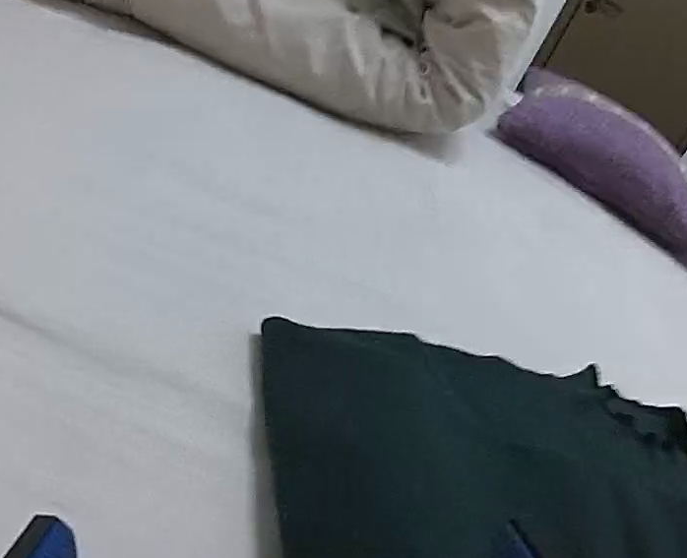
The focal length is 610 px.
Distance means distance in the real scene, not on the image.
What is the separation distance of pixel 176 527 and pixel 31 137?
28.0 cm

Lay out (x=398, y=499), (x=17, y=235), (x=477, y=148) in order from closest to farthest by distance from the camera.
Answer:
(x=398, y=499) → (x=17, y=235) → (x=477, y=148)

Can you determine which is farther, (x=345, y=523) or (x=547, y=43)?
(x=547, y=43)

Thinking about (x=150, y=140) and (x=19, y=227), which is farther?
(x=150, y=140)

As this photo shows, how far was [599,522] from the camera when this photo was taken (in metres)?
0.266

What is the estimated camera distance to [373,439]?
0.811 feet

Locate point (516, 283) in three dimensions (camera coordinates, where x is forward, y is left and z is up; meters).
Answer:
(0.477, -0.141, -0.002)

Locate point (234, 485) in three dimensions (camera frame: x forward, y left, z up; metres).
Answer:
(0.215, 0.040, -0.078)

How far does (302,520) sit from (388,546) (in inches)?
1.34

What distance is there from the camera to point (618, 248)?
2.364 feet

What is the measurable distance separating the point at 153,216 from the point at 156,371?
4.78 inches

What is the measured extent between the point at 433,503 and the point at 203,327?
0.132 meters

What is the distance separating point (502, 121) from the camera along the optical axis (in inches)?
34.03

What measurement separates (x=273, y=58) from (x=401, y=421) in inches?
17.12

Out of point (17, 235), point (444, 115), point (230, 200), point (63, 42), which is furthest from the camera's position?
point (444, 115)

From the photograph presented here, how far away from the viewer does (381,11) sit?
2.008 feet

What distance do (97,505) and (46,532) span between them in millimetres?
100

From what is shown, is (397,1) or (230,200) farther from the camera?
(397,1)

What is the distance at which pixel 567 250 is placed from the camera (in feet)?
2.009

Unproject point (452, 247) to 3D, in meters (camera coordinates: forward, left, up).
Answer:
(0.476, -0.087, 0.026)

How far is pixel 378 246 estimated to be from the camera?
41.8cm

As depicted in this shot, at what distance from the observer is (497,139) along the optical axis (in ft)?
2.833

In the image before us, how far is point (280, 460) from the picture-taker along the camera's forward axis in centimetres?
21.9
